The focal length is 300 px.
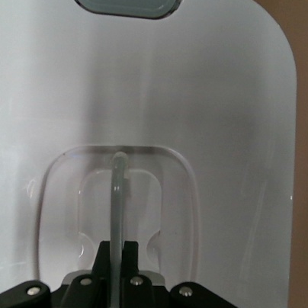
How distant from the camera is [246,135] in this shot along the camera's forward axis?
0.245 m

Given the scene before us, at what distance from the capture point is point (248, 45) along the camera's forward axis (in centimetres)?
24.3

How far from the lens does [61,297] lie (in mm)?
114

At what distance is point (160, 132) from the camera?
22.8 centimetres

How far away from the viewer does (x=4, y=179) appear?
0.198 meters

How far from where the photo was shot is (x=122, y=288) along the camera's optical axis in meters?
0.116

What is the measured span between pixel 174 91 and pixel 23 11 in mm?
120

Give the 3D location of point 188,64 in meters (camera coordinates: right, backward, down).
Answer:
(0.027, -0.233, -0.070)

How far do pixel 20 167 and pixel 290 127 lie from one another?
0.209 m

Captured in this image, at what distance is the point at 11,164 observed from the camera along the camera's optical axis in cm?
19.9

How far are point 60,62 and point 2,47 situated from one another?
0.039 meters

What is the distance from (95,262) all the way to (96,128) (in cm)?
10.4

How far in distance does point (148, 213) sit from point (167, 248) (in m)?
0.032

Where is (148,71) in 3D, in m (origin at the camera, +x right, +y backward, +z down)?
(-0.004, -0.225, -0.063)

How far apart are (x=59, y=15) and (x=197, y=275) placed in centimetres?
21.9

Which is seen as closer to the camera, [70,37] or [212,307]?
[212,307]

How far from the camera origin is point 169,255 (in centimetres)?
23.0

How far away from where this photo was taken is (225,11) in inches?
9.33

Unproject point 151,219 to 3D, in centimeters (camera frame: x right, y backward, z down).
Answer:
(-0.2, -22.7, 5.0)

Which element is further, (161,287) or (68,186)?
(68,186)

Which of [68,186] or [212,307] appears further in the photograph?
[68,186]
